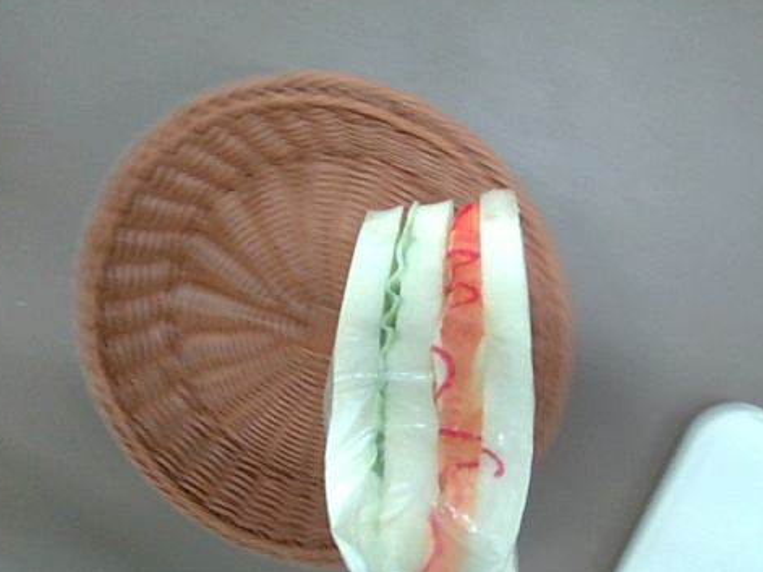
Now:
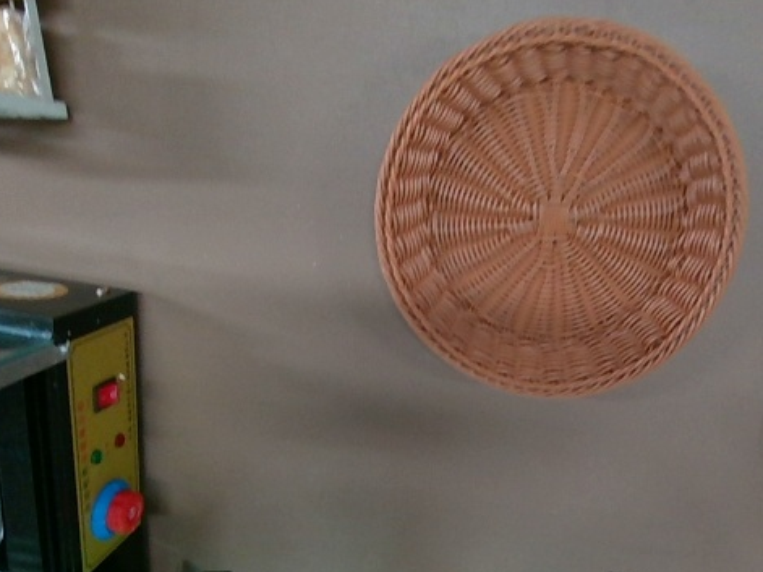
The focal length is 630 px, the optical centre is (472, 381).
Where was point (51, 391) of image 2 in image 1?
out of view
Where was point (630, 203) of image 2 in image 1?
hidden
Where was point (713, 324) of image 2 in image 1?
hidden
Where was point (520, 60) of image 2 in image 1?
[312, 121]
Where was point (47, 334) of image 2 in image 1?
out of view
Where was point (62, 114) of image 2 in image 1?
out of view
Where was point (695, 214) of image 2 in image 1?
hidden
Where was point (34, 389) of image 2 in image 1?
out of view
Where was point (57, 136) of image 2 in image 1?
out of view
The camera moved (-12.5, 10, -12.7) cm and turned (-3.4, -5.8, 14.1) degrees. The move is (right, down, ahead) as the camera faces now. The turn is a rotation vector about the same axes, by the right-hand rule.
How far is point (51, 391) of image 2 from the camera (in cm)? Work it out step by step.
Match in image 1: out of view, so can't triangulate
Estimated depth ≈ 49.6 cm
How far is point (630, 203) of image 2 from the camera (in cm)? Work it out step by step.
Match in image 1: hidden, so can't triangulate
Estimated depth ≈ 52.9 cm
